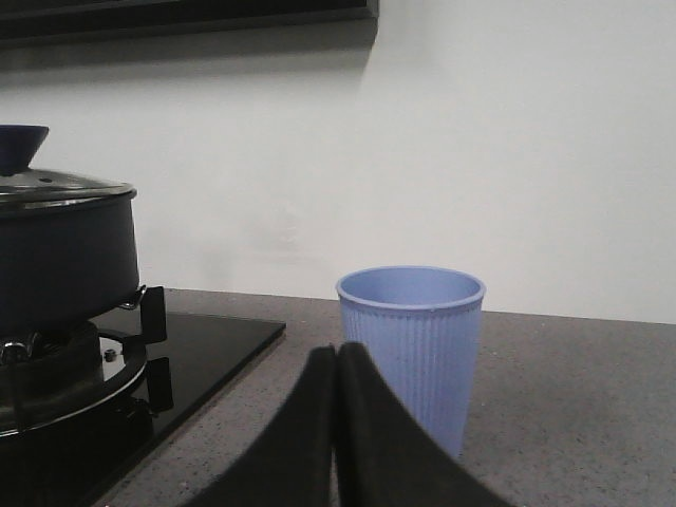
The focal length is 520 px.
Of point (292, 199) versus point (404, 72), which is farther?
point (292, 199)

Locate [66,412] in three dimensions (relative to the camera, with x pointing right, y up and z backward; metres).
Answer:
(-0.188, -0.115, -0.355)

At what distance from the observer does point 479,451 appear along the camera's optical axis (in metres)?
0.32

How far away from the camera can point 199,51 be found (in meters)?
0.61

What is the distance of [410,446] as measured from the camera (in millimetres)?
69

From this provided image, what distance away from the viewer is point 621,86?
0.51m

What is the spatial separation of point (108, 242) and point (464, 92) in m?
0.38

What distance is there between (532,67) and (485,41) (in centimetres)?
5.4

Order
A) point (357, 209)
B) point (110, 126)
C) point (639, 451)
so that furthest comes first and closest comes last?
point (110, 126) > point (357, 209) > point (639, 451)

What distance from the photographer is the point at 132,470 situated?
0.31 meters

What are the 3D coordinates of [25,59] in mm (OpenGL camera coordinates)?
(-410, 237, -677)

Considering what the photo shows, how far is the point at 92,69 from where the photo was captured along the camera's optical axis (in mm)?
654

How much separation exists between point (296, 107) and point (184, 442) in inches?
15.29

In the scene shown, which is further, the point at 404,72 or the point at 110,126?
the point at 110,126

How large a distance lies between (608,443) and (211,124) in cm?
51.7

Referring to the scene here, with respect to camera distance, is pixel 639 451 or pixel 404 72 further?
pixel 404 72

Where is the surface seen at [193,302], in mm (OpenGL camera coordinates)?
(-178, -72, -622)

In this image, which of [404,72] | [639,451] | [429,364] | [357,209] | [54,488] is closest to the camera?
[429,364]

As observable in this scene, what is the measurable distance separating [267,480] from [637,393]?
40.4 cm

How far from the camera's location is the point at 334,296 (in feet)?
2.05

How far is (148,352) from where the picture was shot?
1.518ft

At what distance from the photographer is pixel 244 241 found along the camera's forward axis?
0.64m

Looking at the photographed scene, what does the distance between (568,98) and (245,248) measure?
15.68 inches
